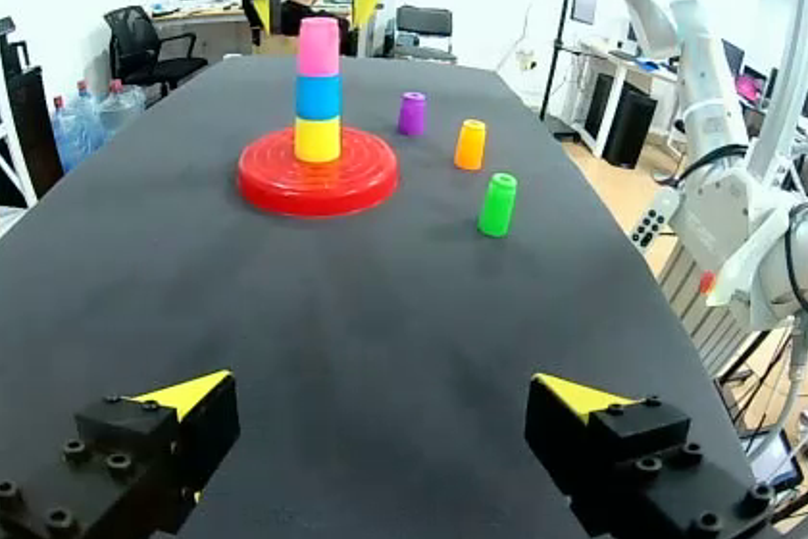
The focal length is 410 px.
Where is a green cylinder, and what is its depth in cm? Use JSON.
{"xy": [501, 193], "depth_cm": 34.4}
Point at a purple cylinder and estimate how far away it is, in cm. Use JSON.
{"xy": [410, 126], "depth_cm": 53.9}
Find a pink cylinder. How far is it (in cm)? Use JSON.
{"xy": [320, 31], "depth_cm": 33.7}
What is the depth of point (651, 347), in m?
0.258
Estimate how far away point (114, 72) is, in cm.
223.2
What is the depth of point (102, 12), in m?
2.016
